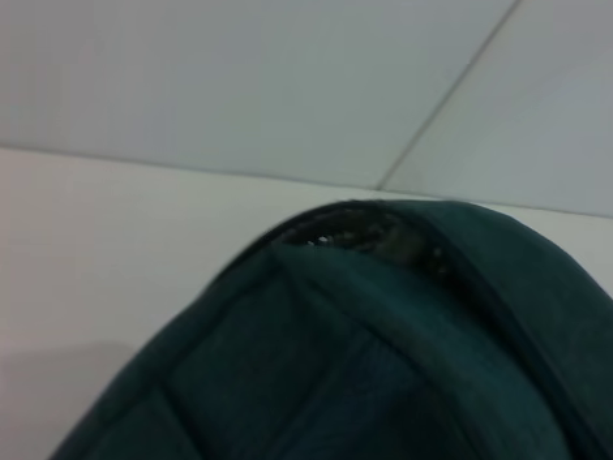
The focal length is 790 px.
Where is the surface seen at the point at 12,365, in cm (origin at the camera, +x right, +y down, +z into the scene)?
(-11.8, 5.5, 32.9)

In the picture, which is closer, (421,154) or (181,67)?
(181,67)

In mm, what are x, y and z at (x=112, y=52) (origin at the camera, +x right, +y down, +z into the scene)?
(-95, -88, 395)

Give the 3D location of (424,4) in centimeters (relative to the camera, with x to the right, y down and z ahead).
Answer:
(6.6, -12.7, 44.4)

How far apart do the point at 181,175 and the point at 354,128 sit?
11.4 cm

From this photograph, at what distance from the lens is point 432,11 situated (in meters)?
0.450

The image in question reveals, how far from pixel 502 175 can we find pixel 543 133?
46 mm

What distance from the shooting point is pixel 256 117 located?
0.466 m

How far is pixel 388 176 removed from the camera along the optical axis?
22.09 inches

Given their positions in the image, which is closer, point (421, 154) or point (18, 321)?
point (18, 321)

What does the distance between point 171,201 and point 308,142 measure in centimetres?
9.9

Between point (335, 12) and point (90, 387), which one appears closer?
point (90, 387)

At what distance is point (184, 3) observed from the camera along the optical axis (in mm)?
387

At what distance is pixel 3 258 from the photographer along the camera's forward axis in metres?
0.364

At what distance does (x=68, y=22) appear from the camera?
374 millimetres

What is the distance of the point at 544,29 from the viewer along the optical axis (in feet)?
1.625

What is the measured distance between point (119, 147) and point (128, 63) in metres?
0.060

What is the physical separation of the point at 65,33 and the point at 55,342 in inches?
5.66

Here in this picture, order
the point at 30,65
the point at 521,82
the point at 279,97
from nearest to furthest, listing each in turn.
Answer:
the point at 30,65 < the point at 279,97 < the point at 521,82

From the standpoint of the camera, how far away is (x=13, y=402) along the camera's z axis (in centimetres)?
31.8

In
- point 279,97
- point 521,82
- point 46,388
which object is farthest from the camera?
point 521,82

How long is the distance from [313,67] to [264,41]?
0.039 metres

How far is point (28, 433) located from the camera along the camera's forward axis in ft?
1.024
